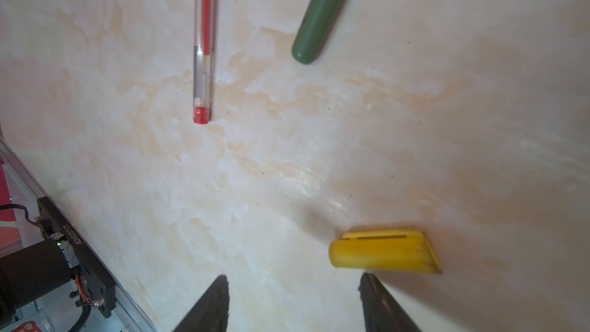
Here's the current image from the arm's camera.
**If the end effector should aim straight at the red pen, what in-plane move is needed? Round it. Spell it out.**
left: five centimetres, up: nine centimetres

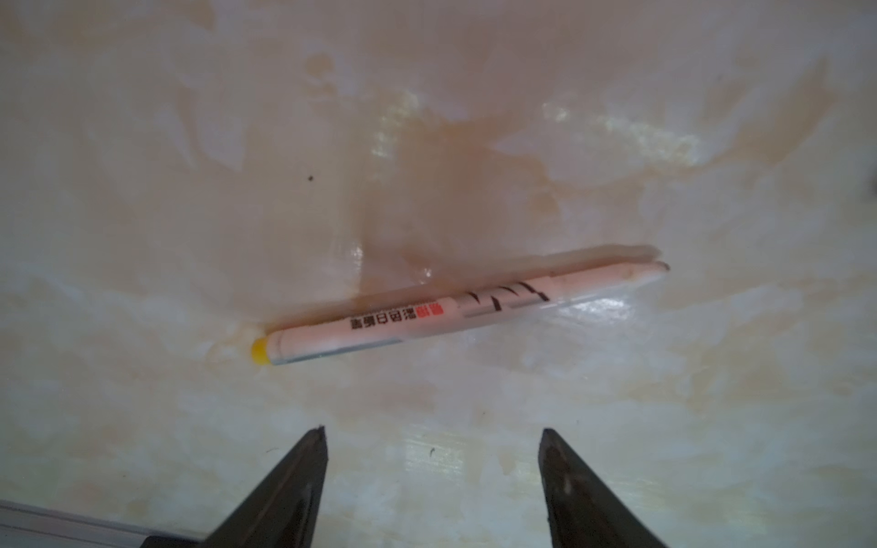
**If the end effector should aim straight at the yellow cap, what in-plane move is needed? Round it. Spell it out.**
left: six centimetres, up: two centimetres

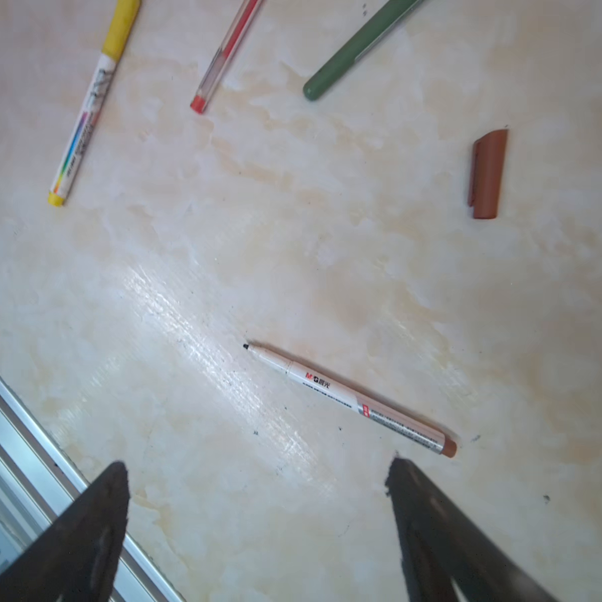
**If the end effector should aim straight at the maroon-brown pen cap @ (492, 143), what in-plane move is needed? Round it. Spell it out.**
right: twelve centimetres, up: seven centimetres

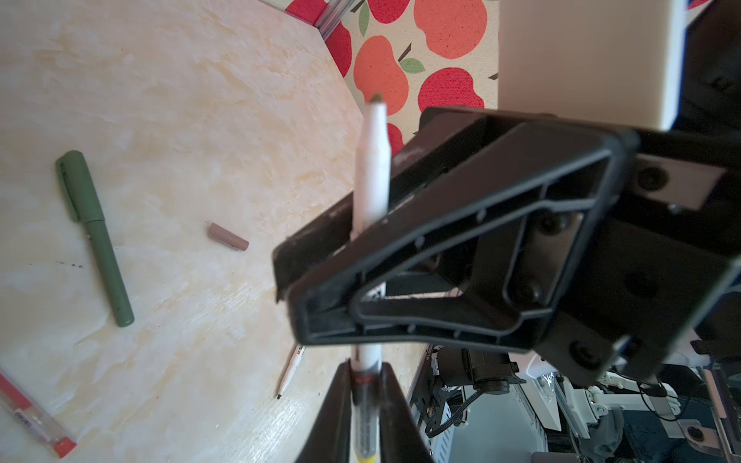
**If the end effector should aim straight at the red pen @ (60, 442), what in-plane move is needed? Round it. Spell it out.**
left: nineteen centimetres, down: nine centimetres

